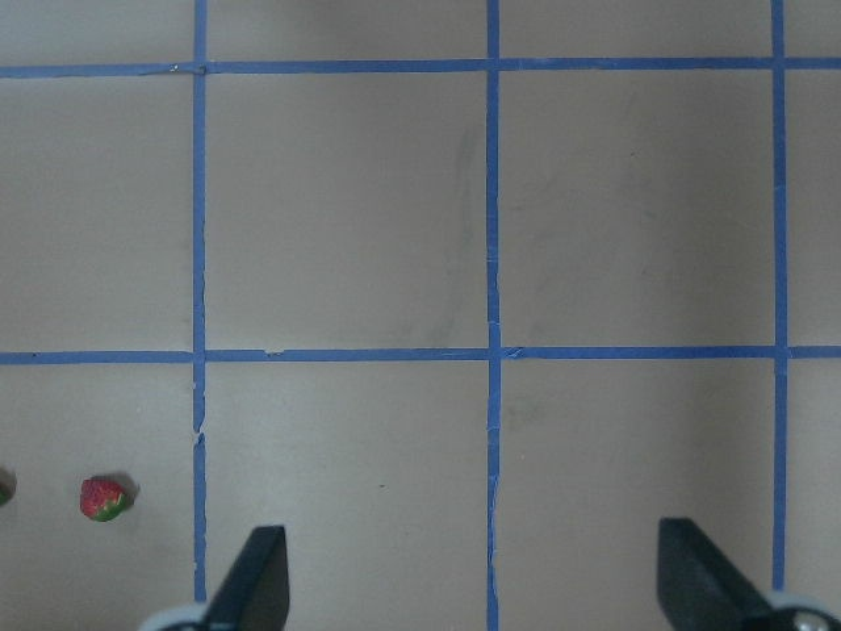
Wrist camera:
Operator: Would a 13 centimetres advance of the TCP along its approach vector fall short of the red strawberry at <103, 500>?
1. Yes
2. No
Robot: 1
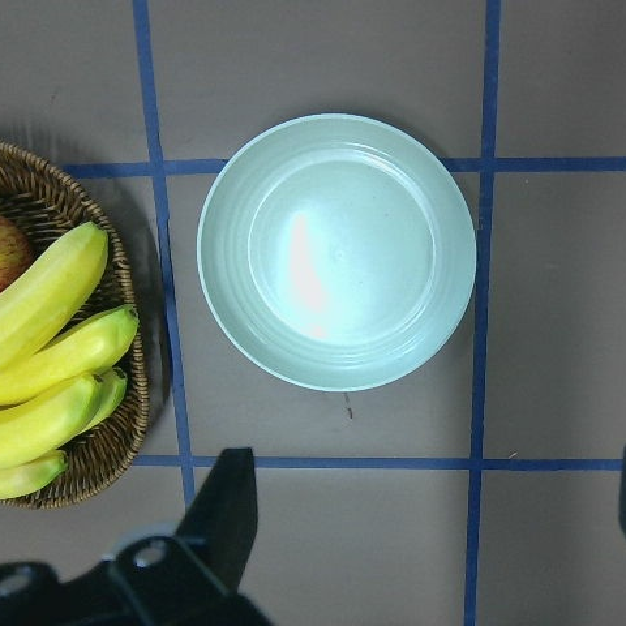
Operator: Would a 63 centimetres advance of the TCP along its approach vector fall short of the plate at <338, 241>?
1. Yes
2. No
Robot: 2
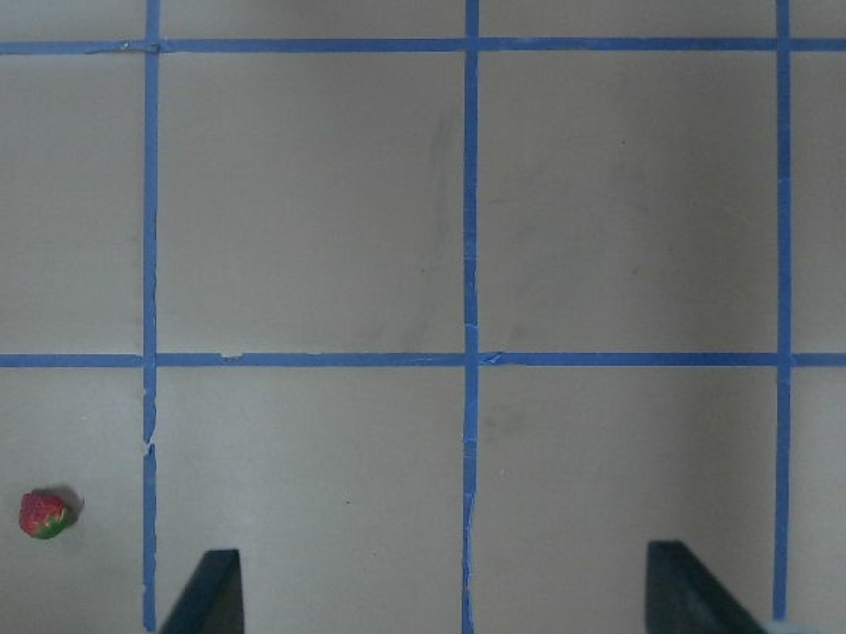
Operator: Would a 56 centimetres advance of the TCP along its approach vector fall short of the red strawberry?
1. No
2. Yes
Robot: 1
